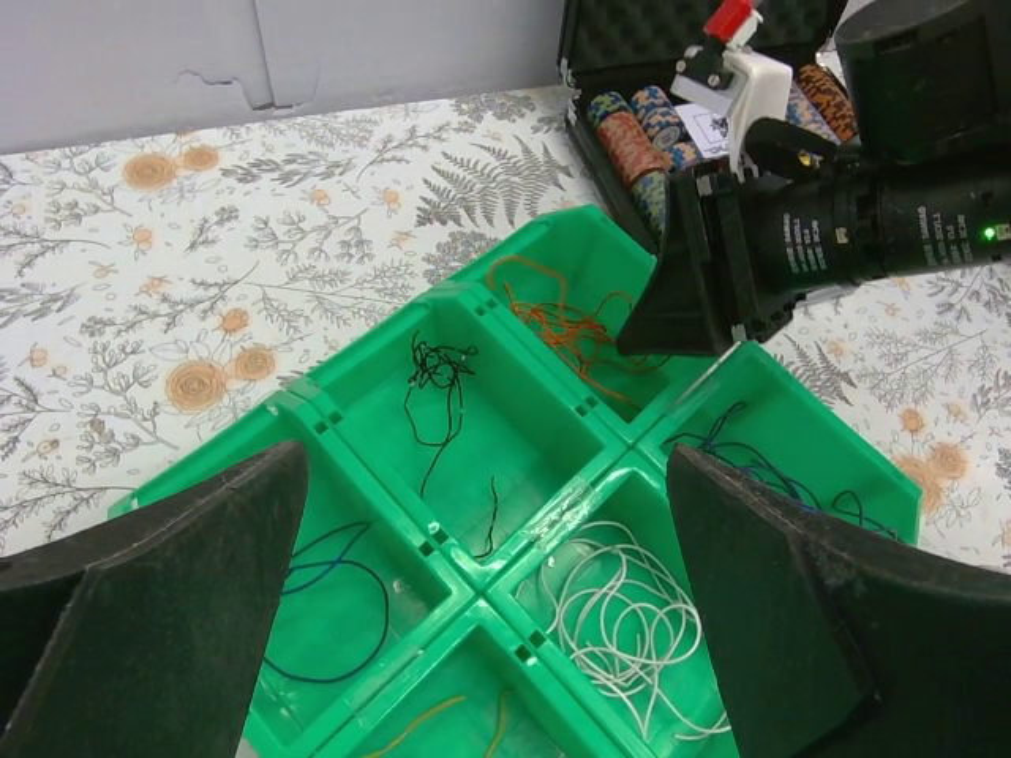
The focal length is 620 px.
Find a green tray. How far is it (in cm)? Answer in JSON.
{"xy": [531, 435], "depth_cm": 42.4}
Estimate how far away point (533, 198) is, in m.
0.543
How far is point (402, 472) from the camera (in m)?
0.413
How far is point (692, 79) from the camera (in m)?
0.310
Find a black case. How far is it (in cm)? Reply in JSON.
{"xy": [623, 46], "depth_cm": 55.7}
